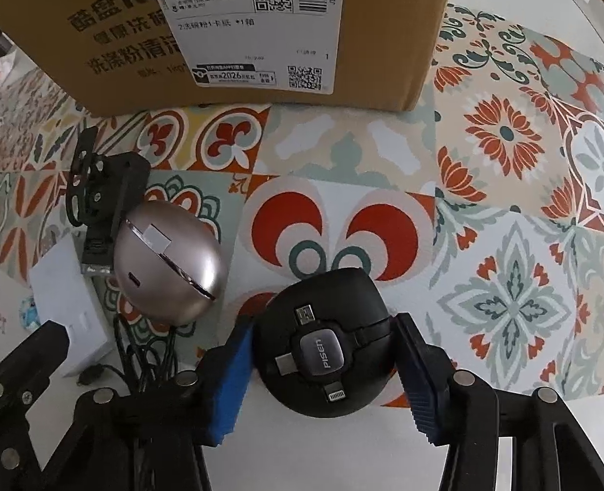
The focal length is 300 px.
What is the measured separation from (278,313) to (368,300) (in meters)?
0.033

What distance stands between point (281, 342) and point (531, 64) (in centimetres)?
24.8

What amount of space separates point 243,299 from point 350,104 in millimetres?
109

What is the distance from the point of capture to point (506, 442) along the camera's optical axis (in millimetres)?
98

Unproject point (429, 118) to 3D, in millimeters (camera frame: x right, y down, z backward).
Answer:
(68, -69, -141)

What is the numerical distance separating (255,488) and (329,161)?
17.0cm

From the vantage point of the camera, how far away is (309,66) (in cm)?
11.5

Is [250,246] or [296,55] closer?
[296,55]

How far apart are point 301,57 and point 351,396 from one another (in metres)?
0.136

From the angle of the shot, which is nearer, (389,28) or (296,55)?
(389,28)

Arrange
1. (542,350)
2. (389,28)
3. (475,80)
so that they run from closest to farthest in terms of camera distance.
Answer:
(389,28)
(542,350)
(475,80)

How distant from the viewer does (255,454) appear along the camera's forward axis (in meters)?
0.116

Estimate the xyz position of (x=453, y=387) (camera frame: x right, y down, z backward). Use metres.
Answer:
(0.041, 0.039, -0.068)

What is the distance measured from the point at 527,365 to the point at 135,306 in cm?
18.5

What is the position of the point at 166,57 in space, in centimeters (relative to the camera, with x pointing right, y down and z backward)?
(-6.8, -9.1, -11.4)

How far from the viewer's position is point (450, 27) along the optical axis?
15.6 centimetres

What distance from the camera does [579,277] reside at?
4.28 inches

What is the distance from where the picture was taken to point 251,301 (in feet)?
0.435

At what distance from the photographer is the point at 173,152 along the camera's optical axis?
15.8 centimetres

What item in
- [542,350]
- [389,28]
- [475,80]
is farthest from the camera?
[475,80]

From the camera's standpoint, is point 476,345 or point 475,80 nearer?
point 476,345

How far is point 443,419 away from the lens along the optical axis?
0.061 m

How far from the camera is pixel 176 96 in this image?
14.7 centimetres
